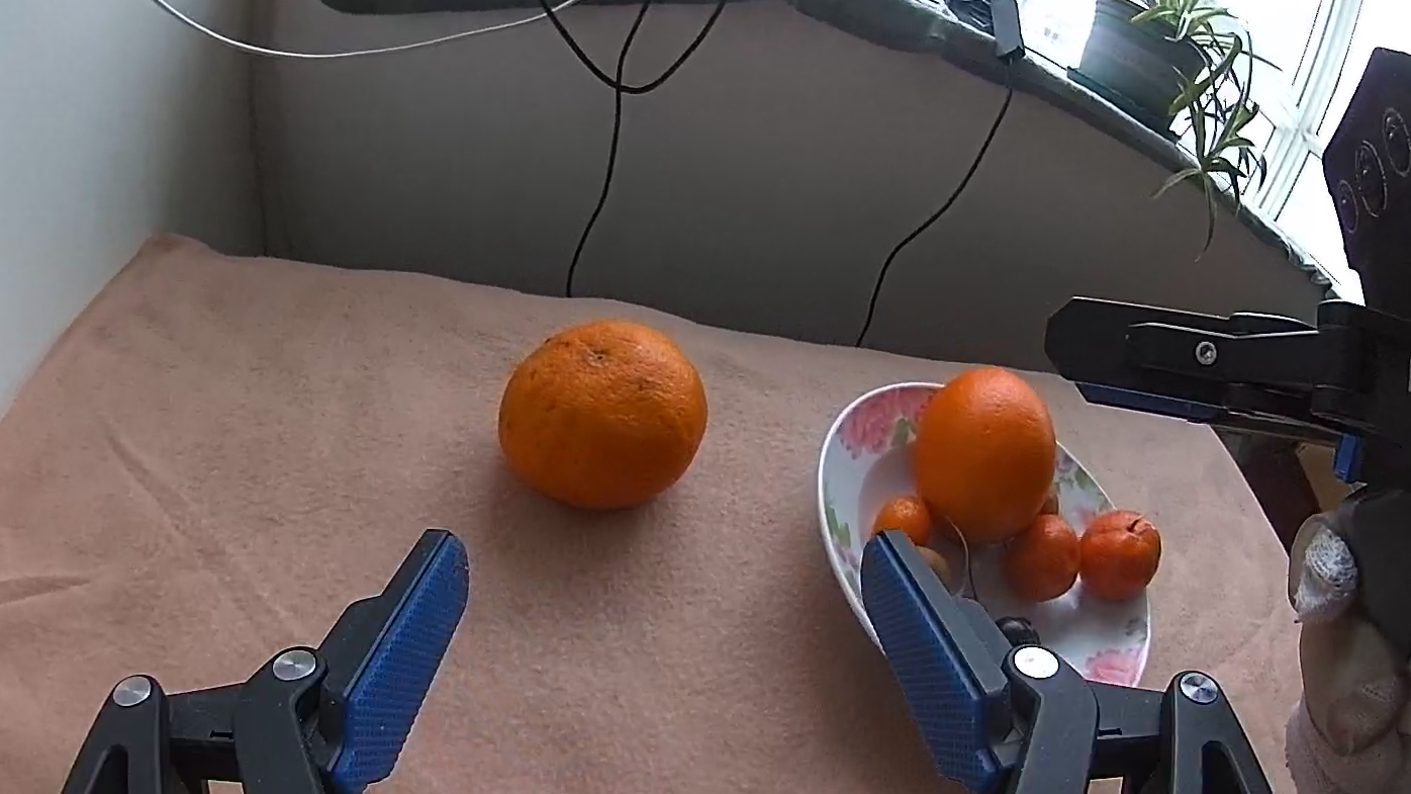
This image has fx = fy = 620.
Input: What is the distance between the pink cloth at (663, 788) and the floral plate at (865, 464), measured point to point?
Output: Approximately 15.2 centimetres
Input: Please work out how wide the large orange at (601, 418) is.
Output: Approximately 6.8 centimetres
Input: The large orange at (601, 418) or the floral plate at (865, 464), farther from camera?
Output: The floral plate
